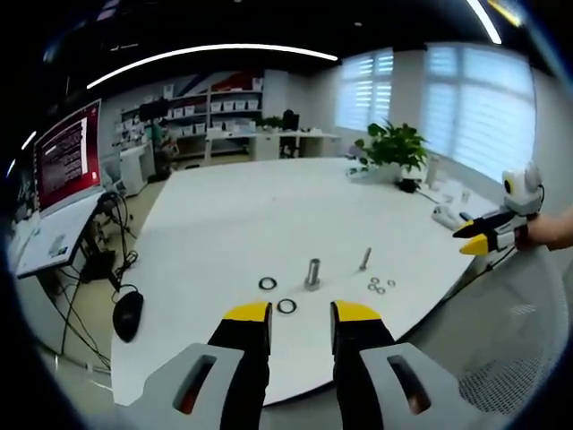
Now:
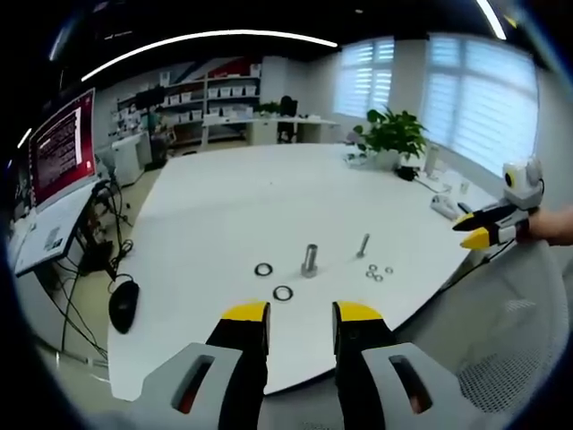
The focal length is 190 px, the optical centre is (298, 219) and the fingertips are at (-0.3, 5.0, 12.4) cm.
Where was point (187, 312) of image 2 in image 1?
[191, 322]
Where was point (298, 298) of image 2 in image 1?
[301, 311]
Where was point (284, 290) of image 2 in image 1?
[287, 303]
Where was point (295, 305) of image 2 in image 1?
[298, 317]
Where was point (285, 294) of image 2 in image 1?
[289, 307]
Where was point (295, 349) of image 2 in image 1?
[297, 360]
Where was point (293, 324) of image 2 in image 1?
[296, 336]
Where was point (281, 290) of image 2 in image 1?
[285, 303]
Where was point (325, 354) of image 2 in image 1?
[325, 365]
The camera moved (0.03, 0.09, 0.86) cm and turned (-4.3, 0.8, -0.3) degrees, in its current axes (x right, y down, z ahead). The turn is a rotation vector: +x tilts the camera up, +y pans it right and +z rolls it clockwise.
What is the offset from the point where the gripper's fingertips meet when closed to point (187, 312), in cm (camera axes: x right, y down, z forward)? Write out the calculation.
Match in image 1: (191, 322)
Lens distortion: too large to triangulate
Estimated depth ≈ 25.8 cm
Right of the camera ≈ -19.1 cm
Down from the camera ≈ 16.0 cm
Offset = (right, down, depth) - fingertips = (-19.1, 16.0, 25.8) - (-0.3, 5.0, 12.4) = (-18.8, 11.0, 13.4) cm
Between the fingers? no
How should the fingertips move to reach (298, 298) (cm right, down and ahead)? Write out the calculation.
Match in image 1: (301, 311)
Lens distortion: small
Corrected for the turn = (301, 311) rotated by (4.3, -0.8, 0.3) degrees = (298, 294)
Shift in y = 294 - 298 = -4 px, too small to triangulate
Estimated depth ≈ 31.2 cm
Right of the camera ≈ 0.0 cm
Down from the camera ≈ 13.8 cm
Offset = (right, down, depth) - fingertips = (0.0, 13.8, 31.2) - (-0.3, 5.0, 12.4) = (0.3, 8.8, 18.8) cm
Between the fingers? no
